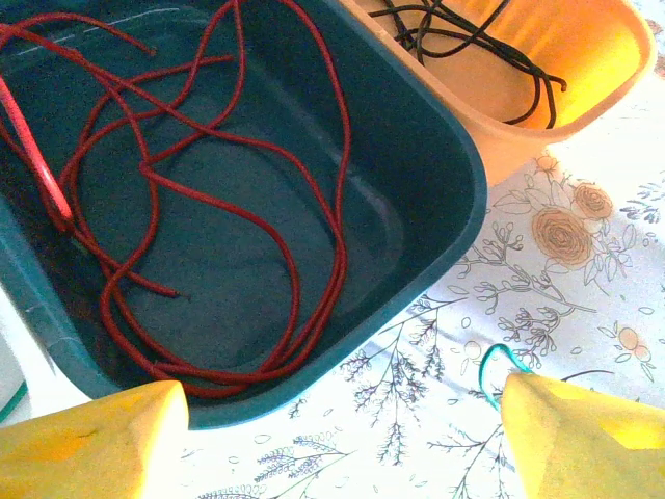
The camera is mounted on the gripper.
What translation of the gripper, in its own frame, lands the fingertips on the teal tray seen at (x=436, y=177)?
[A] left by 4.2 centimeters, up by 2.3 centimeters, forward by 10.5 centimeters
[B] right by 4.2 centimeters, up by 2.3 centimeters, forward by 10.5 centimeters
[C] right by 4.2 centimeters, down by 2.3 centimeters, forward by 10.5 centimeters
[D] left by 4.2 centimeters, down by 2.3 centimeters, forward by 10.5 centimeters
B
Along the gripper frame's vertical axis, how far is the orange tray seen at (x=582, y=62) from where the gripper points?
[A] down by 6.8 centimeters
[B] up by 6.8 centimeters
B
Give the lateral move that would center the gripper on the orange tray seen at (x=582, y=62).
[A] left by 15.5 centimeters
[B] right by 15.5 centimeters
B
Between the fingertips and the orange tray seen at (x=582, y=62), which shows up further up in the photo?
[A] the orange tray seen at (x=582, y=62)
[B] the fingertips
A
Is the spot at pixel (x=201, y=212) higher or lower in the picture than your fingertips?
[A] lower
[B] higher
B
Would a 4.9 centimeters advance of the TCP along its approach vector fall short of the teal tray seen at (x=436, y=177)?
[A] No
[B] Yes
B
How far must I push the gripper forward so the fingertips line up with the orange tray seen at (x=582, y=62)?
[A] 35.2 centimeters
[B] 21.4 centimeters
B
